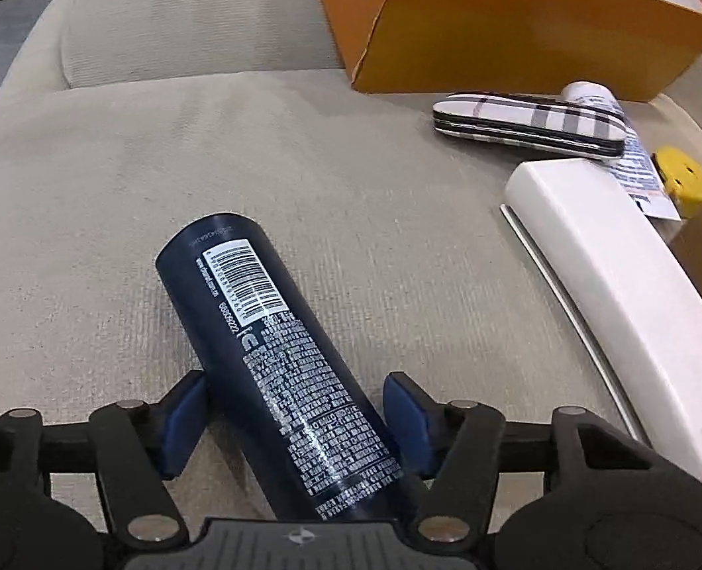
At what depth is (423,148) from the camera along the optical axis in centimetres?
23.8

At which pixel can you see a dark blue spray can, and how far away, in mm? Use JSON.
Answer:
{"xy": [279, 368], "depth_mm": 121}

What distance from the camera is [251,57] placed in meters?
0.324

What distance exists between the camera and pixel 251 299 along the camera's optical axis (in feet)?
0.426

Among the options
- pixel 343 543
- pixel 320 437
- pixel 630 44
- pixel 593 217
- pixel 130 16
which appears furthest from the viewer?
pixel 130 16

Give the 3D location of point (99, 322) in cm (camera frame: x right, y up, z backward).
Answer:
(-9.3, -1.5, -16.7)

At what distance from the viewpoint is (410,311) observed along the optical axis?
0.180 meters

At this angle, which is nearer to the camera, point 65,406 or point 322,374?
point 322,374

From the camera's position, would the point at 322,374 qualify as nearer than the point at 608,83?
Yes

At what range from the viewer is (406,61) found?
0.258 m

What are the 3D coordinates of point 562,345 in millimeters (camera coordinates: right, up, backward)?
(80, -23, -175)

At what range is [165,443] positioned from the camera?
96 mm

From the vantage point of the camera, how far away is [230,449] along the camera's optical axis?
0.135 metres

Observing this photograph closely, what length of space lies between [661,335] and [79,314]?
21.3 cm

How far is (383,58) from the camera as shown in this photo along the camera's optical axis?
0.253 meters

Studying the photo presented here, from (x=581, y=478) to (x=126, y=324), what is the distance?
6.09 inches

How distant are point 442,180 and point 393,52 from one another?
0.084 m

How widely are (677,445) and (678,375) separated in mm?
24
